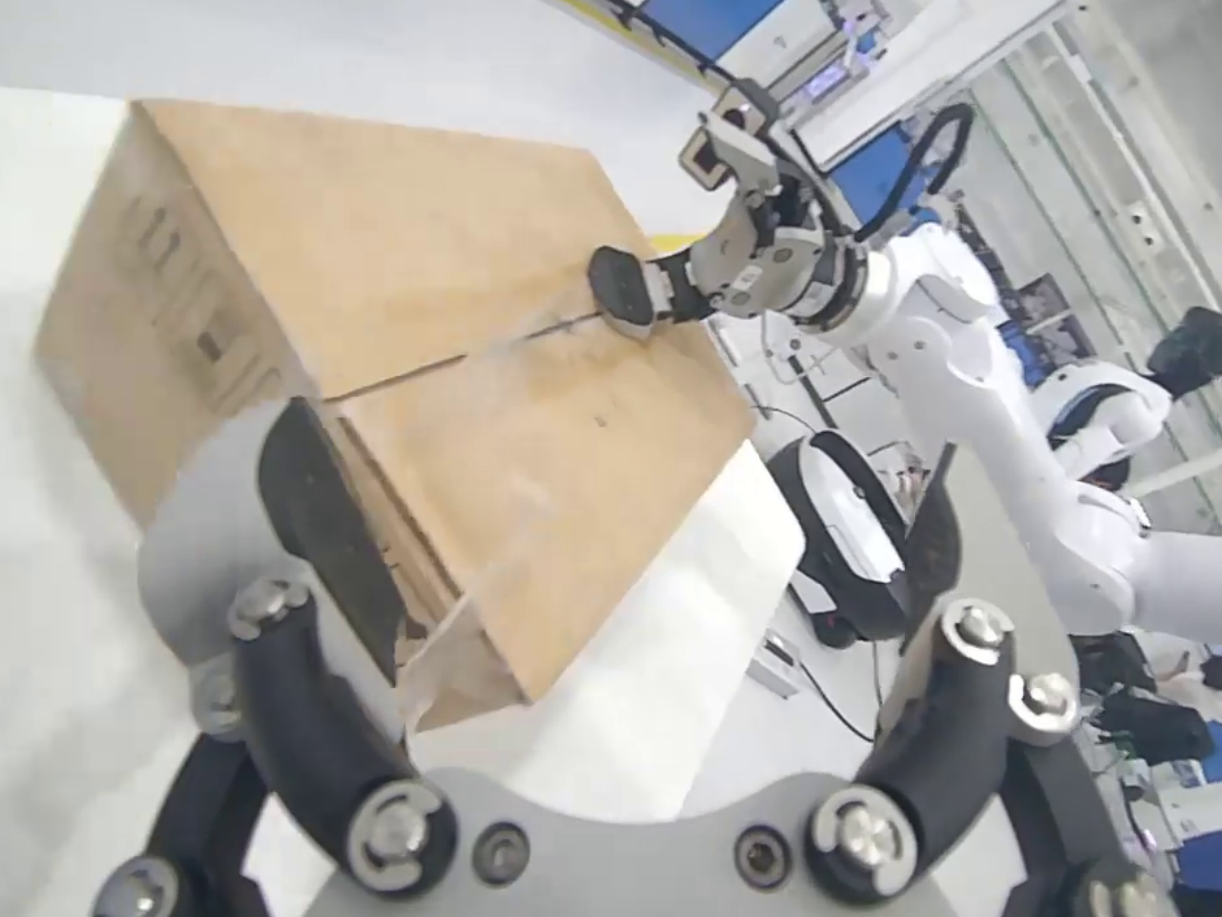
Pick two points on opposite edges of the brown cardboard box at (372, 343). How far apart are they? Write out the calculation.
True size ~ 26.0 cm
Opposite edges: (109, 161), (662, 544)
Size in pixels = sqrt((662 - 109)**2 + (544 - 161)**2) = 673 px
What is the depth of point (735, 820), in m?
0.059
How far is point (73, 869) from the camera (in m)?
0.211
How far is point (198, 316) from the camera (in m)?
0.208
